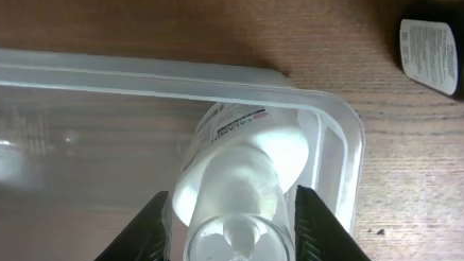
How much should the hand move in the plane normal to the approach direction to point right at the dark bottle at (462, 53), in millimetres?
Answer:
Shift 106 millimetres right and 21 millimetres up.
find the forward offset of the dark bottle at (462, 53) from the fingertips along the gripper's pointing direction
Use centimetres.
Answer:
7.1 centimetres.
